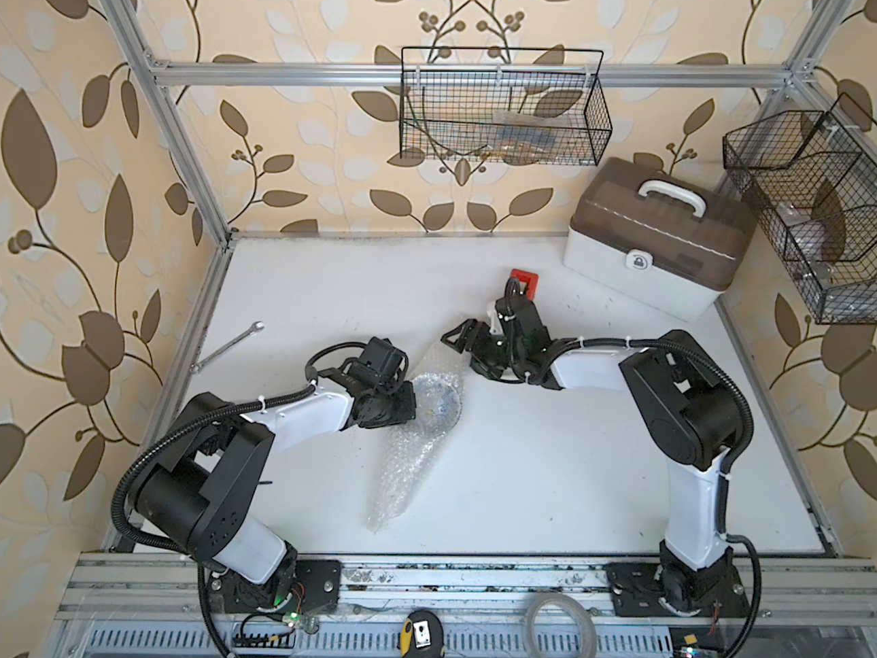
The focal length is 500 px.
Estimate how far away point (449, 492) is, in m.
0.843
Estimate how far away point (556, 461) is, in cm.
86.5
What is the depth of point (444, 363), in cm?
93.2
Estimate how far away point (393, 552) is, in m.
0.791
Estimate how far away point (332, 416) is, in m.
0.618
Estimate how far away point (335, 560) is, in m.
0.781
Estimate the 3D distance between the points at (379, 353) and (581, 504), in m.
0.432
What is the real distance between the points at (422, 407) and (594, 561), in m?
0.360
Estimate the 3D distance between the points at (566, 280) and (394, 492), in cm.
60.7
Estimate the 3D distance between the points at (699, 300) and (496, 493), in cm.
53.2
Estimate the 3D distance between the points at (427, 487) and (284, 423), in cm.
40.9
